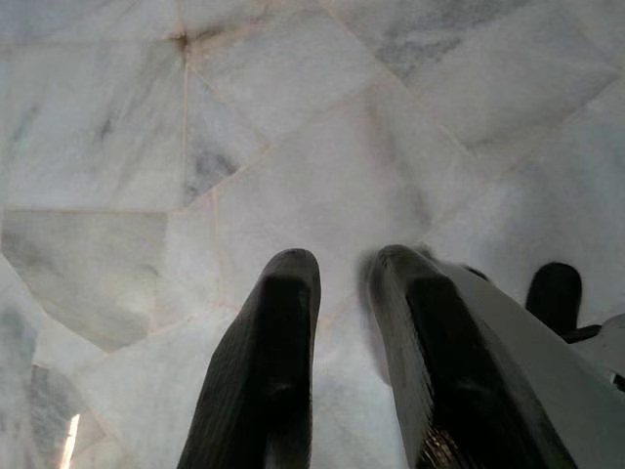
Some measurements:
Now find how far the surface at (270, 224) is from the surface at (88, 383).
17.9 in
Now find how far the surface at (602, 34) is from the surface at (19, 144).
41.4 in
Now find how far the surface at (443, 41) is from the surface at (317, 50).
8.3 in
